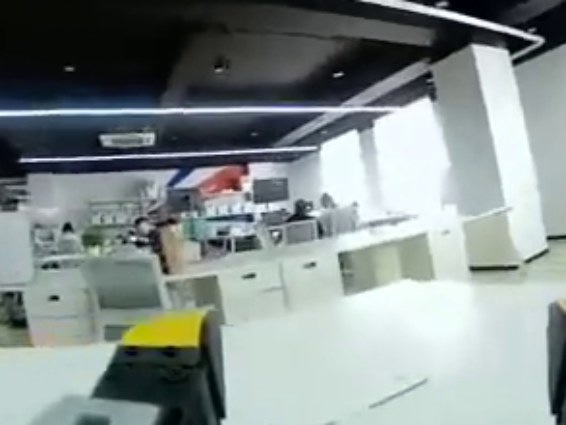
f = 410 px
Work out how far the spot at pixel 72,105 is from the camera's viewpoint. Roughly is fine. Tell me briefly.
The distance between the lens and the spot at pixel 72,105 is 445 cm.
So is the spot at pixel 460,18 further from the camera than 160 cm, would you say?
yes
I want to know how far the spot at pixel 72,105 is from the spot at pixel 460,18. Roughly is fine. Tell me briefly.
The distance from the spot at pixel 72,105 to the spot at pixel 460,18 is 457 cm.
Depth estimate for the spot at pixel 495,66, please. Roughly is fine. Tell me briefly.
In camera coordinates, the spot at pixel 495,66 has a depth of 408 cm.
